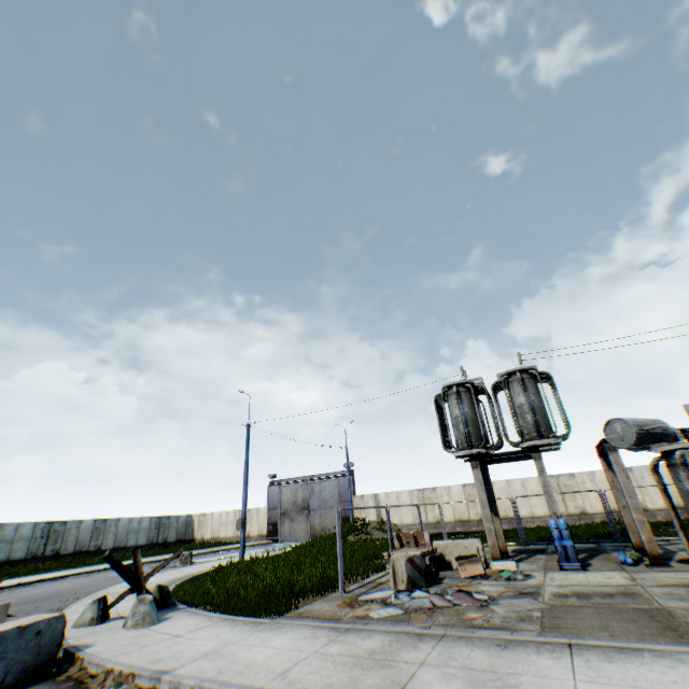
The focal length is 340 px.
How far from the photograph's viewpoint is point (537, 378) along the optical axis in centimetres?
1287

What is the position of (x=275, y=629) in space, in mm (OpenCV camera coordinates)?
(-1426, 5847, 7074)

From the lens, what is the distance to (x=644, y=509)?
24.4 metres

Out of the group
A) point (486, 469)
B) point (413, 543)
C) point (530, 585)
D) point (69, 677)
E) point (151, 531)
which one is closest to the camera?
point (69, 677)

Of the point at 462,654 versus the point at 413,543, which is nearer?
the point at 462,654

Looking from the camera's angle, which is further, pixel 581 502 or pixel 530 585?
pixel 581 502

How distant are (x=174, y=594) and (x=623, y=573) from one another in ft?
44.6

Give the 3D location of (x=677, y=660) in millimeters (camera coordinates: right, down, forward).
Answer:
(4326, 4102, 4473)

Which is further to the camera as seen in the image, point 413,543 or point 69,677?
point 413,543

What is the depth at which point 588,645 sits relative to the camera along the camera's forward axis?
5133mm

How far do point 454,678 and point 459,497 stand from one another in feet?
94.1

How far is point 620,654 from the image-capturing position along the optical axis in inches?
188

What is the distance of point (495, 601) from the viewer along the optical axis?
307 inches

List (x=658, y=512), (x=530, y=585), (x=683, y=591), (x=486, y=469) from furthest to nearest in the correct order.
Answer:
(x=658, y=512), (x=486, y=469), (x=530, y=585), (x=683, y=591)

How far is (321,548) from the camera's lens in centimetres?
1895

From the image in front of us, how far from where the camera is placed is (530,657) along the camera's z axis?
4902 mm

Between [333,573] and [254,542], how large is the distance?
30.7 m

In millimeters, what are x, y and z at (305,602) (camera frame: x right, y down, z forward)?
(-1131, 7420, 9914)

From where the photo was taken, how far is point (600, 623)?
5.95 meters

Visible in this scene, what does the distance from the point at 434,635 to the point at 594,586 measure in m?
5.19

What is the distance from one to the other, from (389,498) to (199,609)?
2640cm

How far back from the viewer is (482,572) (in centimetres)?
1041

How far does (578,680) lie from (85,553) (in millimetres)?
43188
